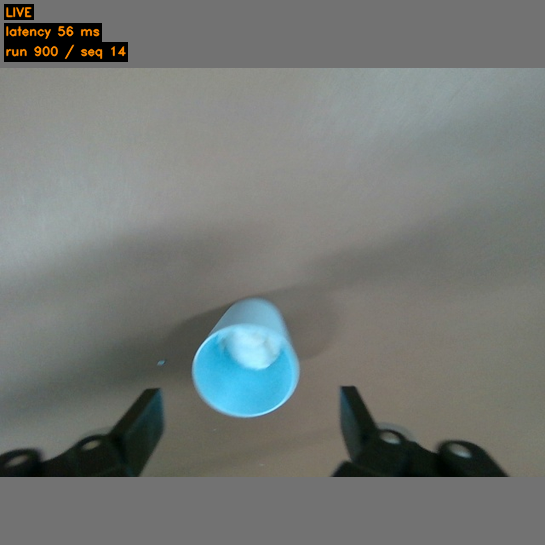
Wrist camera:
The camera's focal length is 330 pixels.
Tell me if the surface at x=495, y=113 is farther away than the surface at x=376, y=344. no
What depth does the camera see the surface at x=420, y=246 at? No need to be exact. 29 centimetres
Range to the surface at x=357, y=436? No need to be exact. 12 centimetres
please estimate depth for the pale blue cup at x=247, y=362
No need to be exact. 29 centimetres
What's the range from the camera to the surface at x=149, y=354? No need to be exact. 32 centimetres
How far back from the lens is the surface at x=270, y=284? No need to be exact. 30 centimetres
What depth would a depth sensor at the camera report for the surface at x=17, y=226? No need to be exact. 29 centimetres
